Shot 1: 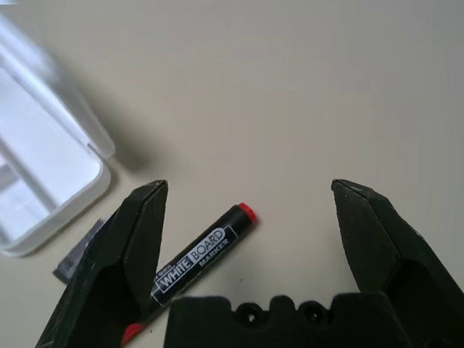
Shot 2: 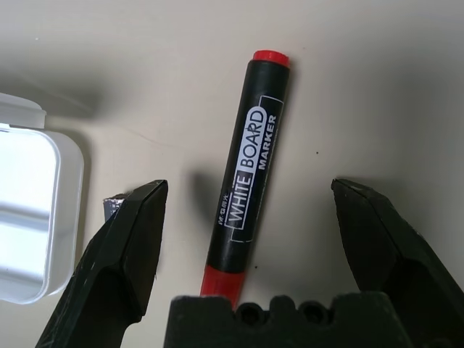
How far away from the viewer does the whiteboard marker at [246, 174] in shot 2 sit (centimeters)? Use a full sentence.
The whiteboard marker at [246, 174] in shot 2 has a depth from the camera of 11.5 centimetres.
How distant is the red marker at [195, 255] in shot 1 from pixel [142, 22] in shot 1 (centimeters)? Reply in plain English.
Straight-line distance, pixel [142, 22] in shot 1 to the red marker at [195, 255] in shot 1: 26.4 centimetres.
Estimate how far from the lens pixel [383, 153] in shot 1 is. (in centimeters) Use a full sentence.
The camera sees pixel [383, 153] in shot 1 at a depth of 21.8 centimetres.
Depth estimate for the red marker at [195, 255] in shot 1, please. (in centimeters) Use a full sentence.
The camera sees the red marker at [195, 255] in shot 1 at a depth of 17.1 centimetres.
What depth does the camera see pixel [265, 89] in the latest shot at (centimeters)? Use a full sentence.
Pixel [265, 89] in the latest shot sits 11.4 centimetres from the camera.
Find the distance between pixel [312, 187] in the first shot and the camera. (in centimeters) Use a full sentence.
As far as I can tell, pixel [312, 187] in the first shot is 20.7 centimetres from the camera.
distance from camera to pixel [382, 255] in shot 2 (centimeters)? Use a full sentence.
Pixel [382, 255] in shot 2 appears at a camera distance of 8.3 centimetres.
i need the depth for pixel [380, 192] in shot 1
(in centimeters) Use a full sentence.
Pixel [380, 192] in shot 1 is at a depth of 20.2 centimetres.
